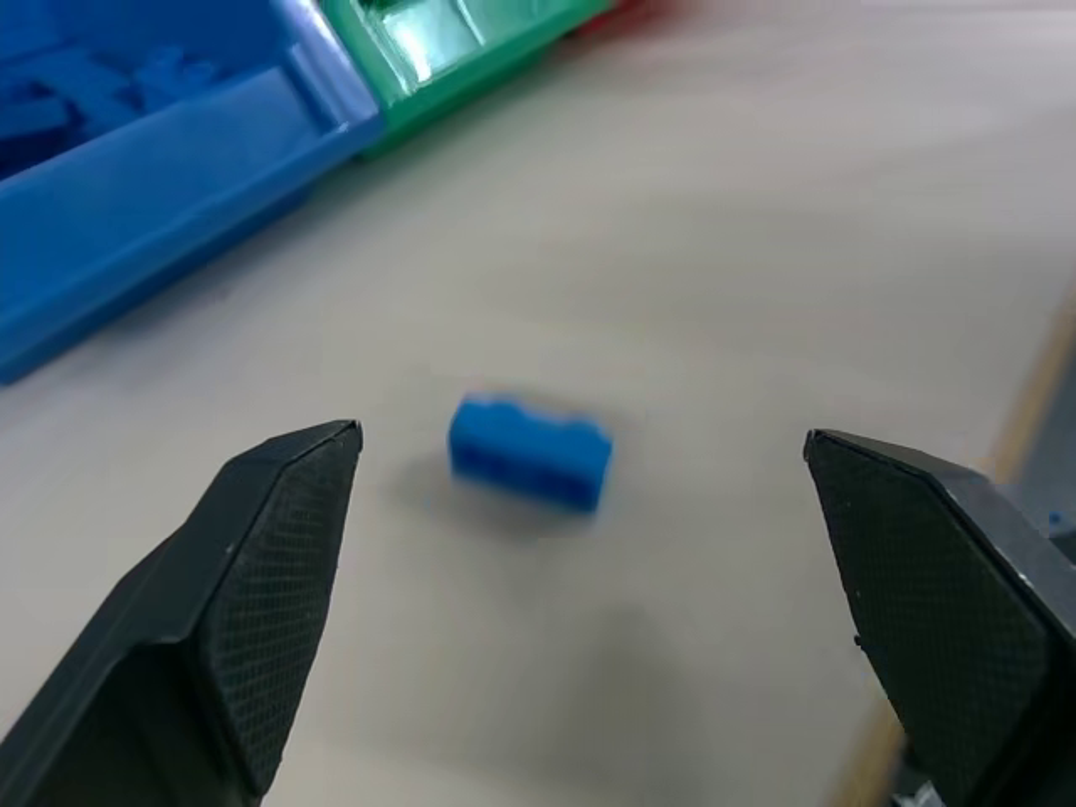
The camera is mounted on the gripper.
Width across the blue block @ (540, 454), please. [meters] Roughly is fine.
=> 0.02 m.
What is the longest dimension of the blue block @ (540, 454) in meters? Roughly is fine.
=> 0.03 m.
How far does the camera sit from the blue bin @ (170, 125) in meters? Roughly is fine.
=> 0.16 m.
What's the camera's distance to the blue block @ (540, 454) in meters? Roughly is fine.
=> 0.13 m.
